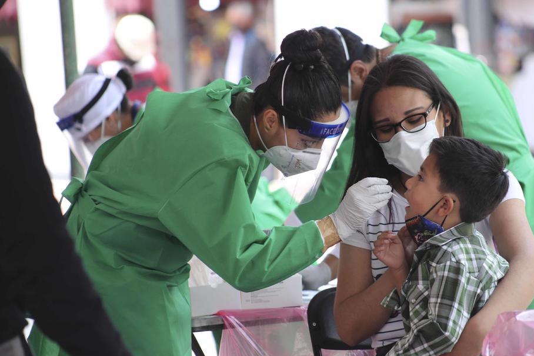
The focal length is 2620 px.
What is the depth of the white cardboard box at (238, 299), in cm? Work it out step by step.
Opposite edges: (191, 301), (302, 289)
Real size: about 20.8 cm
Apparent size = sqrt((302 - 191)^2 + (301 - 289)^2) = 112 px
Distance = focal length * real size / apparent size = 2620 * 20.8 / 112 = 486.6 cm
